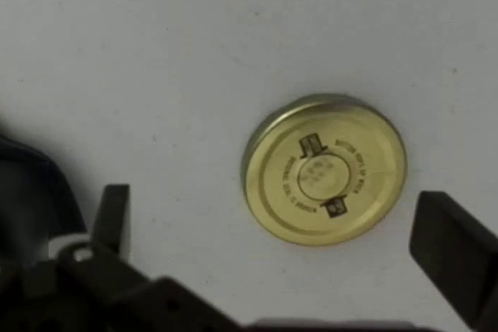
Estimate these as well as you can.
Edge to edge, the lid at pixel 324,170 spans 6.9 cm.
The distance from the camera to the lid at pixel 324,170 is 22.0 cm.
